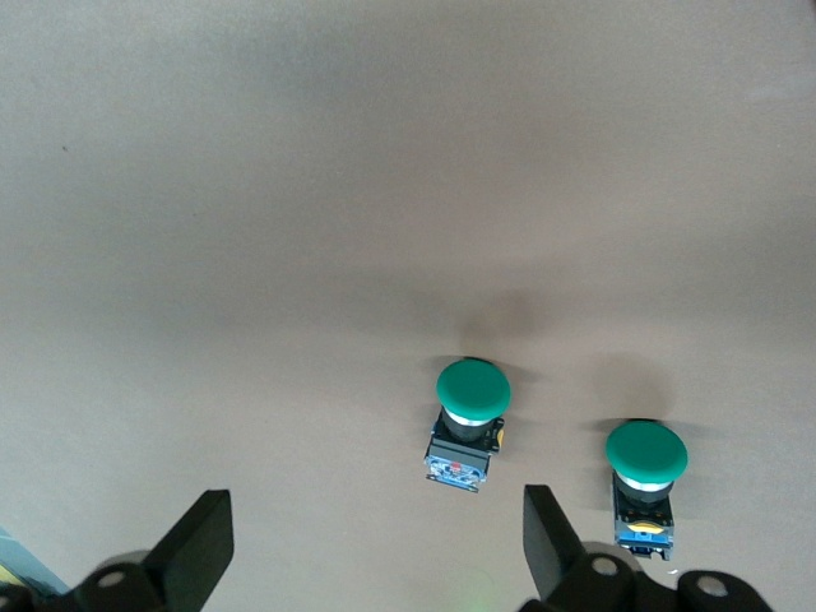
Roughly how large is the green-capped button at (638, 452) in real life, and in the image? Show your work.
Physical size ≈ 3.8 cm
Opposite edges: (606, 452), (686, 452)
Apparent size = 686 - 606 = 80 px
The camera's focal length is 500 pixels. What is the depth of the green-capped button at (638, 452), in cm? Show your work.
Distance from the camera = focal length * physical size / apparent size = 500 * 3.8 / 80 = 23.8 cm
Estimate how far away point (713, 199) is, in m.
0.191
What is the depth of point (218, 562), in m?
0.137
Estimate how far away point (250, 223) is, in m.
0.254
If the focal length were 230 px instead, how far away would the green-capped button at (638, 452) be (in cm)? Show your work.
Distance from the camera = focal length * physical size / apparent size = 230 * 3.8 / 80 = 10.9 cm
